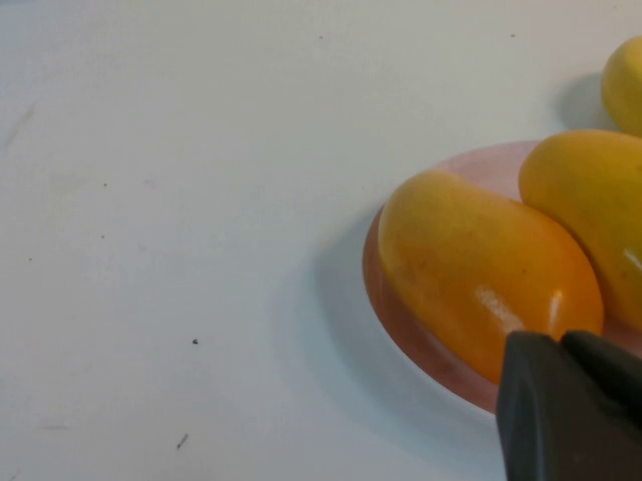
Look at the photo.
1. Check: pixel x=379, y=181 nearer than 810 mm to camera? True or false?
true
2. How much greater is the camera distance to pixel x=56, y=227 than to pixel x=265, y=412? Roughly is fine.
112 mm
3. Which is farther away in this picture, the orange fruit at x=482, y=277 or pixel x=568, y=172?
pixel x=568, y=172
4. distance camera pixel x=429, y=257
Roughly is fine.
236 mm
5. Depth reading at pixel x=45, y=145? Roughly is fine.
439 mm
